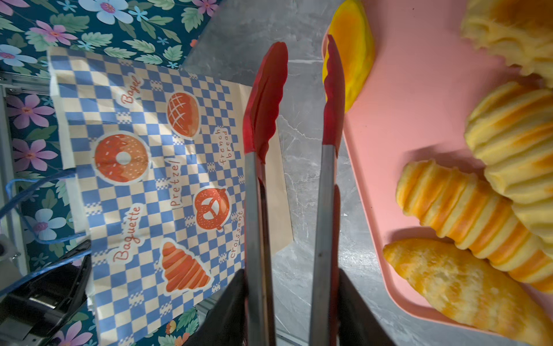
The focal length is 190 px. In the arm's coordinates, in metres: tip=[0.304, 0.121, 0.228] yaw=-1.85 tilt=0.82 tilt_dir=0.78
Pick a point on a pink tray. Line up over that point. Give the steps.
Pink tray: at (431, 78)
Spot straight below the gripper: (287, 277)
Offset right in the picture ≈ 0.024 m
Offset up in the picture ≈ 0.129 m
Picture right, in the arm's axes = (cos(yaw), sin(yaw)) = (cos(-1.85), sin(-1.85)) = (-0.276, -0.961)
Picture up, in the arm's axes = (-sin(yaw), cos(yaw)) = (0.961, -0.276)
Move = offset right × picture right + offset up × picture up = 0.024 × (-0.276, -0.961) + 0.129 × (0.961, -0.276) = (0.117, -0.059) m
Goal = tip + move = (0.304, 0.121) + (0.117, -0.059) = (0.421, 0.062) m
Distance to move = √(0.117² + (-0.059)²) = 0.131 m
Lined up before the move (within 0.02 m)? 0.131 ≥ 0.02, so no
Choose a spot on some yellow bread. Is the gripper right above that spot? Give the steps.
Yellow bread: at (469, 291)
Spot straight below the gripper: (287, 277)
Offset right in the picture ≈ 0.070 m
Offset up in the picture ≈ -0.066 m
Picture right, in the arm's axes = (cos(yaw), sin(yaw)) = (cos(-1.85), sin(-1.85)) = (-0.276, -0.961)
Picture up, in the arm's axes = (-sin(yaw), cos(yaw)) = (0.961, -0.276)
Move = offset right × picture right + offset up × picture up = 0.070 × (-0.276, -0.961) + (-0.066) × (0.961, -0.276) = (-0.083, -0.049) m
Goal = tip + move = (0.304, 0.121) + (-0.083, -0.049) = (0.221, 0.072) m
Distance to move = √((-0.083)² + (-0.049)²) = 0.096 m
Lined up (within 0.02 m)? 0.096 ≥ 0.02, so no
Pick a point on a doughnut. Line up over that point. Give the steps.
Doughnut: at (121, 155)
Spot straight below the gripper: (287, 277)
Offset right in the picture ≈ -0.203 m
Offset up in the picture ≈ 0.051 m
Picture right, in the arm's axes = (cos(yaw), sin(yaw)) = (cos(-1.85), sin(-1.85)) = (-0.276, -0.961)
Picture up, in the arm's axes = (-sin(yaw), cos(yaw)) = (0.961, -0.276)
Move = offset right × picture right + offset up × picture up = -0.203 × (-0.276, -0.961) + 0.051 × (0.961, -0.276) = (0.105, 0.181) m
Goal = tip + move = (0.304, 0.121) + (0.105, 0.181) = (0.409, 0.302) m
Distance to move = √(0.105² + 0.181²) = 0.209 m
Lined up before the move (within 0.02 m)? 0.209 ≥ 0.02, so no
